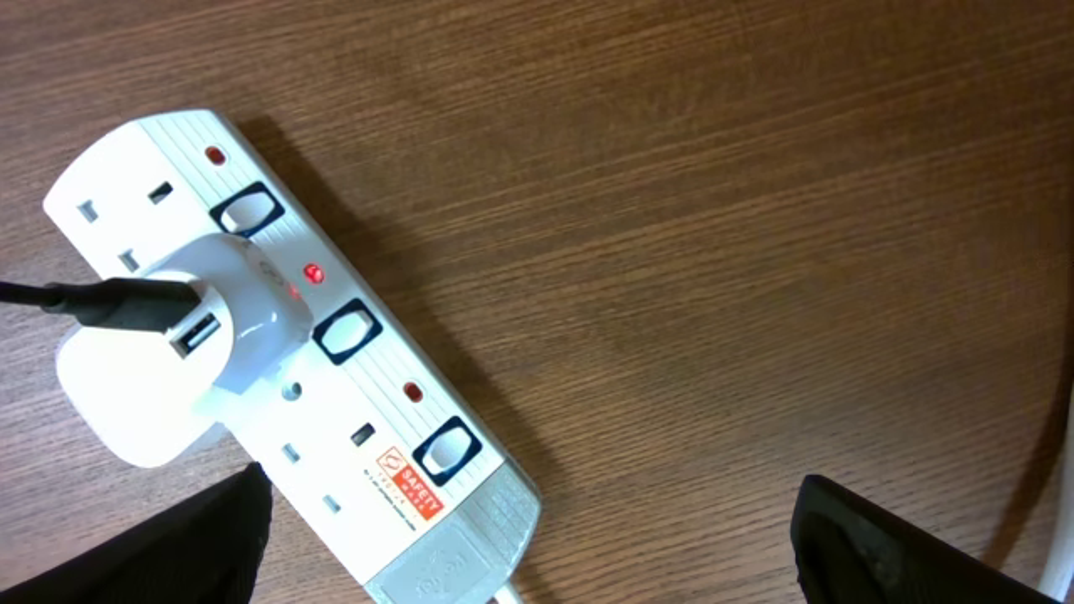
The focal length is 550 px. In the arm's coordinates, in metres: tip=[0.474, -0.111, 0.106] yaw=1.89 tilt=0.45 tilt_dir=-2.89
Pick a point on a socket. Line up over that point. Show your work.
Socket: at (363, 403)
Spot straight below the gripper: (522, 396)
Offset right in the picture ≈ -0.054 m
Offset up in the picture ≈ 0.001 m
Picture right, in the arm's axes = (cos(yaw), sin(yaw)) = (cos(1.89), sin(1.89)) = (-0.314, 0.949)
Picture up, in the arm's axes = (-sin(yaw), cos(yaw)) = (-0.949, -0.314)
Move = offset right * picture right + offset up * picture up = -0.054 * (-0.314, 0.949) + 0.001 * (-0.949, -0.314) = (0.016, -0.052) m
New position = tip + move = (0.474, -0.111) + (0.016, -0.052) = (0.490, -0.163) m
Length of the move = sqrt(0.016^2 + (-0.052)^2) = 0.054 m
Lined up already (within 0.02 m)? 0.054 >= 0.02, so no
